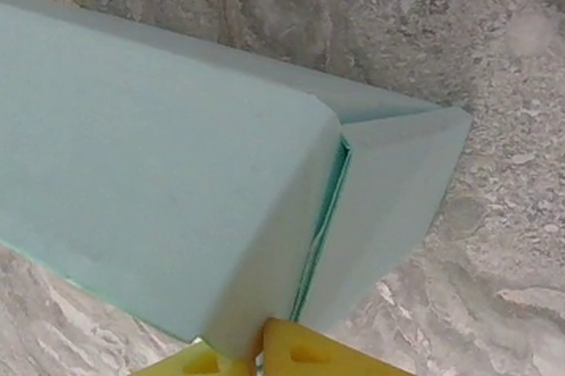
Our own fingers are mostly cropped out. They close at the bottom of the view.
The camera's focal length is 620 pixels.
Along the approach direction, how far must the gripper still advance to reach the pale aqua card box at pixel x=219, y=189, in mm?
6 mm

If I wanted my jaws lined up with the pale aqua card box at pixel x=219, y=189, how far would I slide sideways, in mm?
left: 5 mm

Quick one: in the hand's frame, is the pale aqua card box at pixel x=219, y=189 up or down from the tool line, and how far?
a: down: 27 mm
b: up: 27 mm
b

